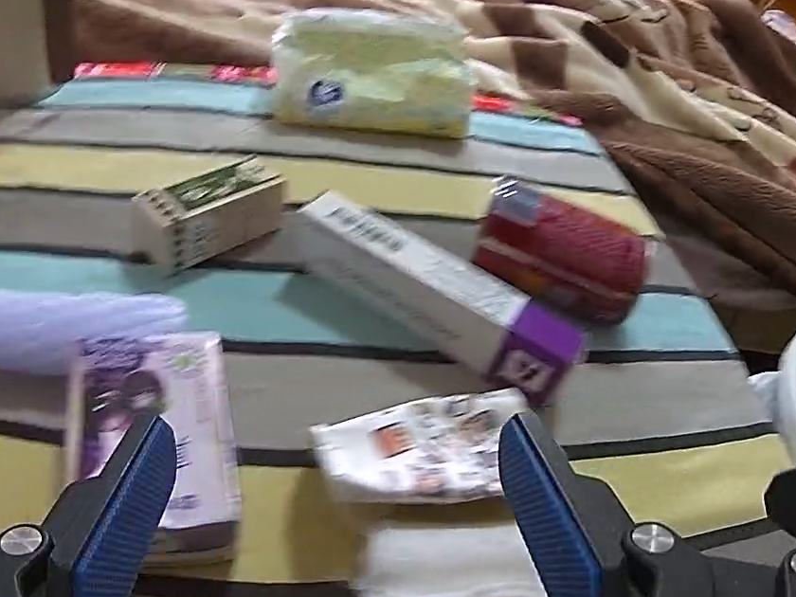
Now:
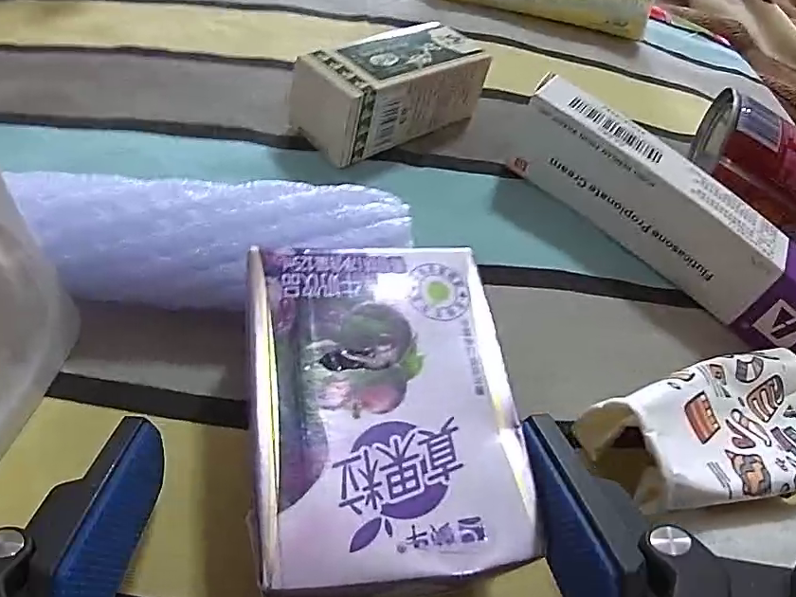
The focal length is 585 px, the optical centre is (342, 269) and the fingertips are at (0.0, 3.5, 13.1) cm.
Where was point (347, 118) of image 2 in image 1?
[164, 241]
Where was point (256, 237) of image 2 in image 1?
[82, 330]
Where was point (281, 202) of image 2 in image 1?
[101, 308]
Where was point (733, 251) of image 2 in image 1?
[462, 315]
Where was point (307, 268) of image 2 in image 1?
[104, 350]
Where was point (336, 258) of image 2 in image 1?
[124, 343]
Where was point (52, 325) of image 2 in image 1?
out of view
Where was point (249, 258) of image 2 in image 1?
[73, 344]
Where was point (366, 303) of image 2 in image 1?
[137, 370]
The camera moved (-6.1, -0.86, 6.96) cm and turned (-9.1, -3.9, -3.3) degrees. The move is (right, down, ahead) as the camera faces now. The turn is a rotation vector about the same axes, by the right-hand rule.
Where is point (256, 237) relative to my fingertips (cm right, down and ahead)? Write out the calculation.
Same point in image 1: (82, 330)
Lens distortion: too large to triangulate
Depth by eye ≈ 13.6 cm
Right of the camera = (x - centre x) · depth / focal length = (256 - 342) · 13.6 / 585 = -2.0 cm
Down from the camera = (y - centre y) · depth / focal length = (237 - 269) · 13.6 / 585 = -0.7 cm
Offset = (right, down, depth) - fingertips = (-2.0, -0.7, 13.6) - (0.0, 3.5, 13.1) = (-2.0, -4.2, 0.5) cm
Would the fingertips close on that exact spot? no
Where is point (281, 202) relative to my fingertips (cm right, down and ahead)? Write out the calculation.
Same point in image 1: (101, 308)
Lens distortion: too large to triangulate
Depth by eye ≈ 14.0 cm
Right of the camera = (x - centre x) · depth / focal length = (281 - 342) · 14.0 / 585 = -1.5 cm
Down from the camera = (y - centre y) · depth / focal length = (202 - 269) · 14.0 / 585 = -1.6 cm
Offset = (right, down, depth) - fingertips = (-1.5, -1.6, 14.0) - (0.0, 3.5, 13.1) = (-1.5, -5.1, 0.9) cm
Would the fingertips close on that exact spot? no
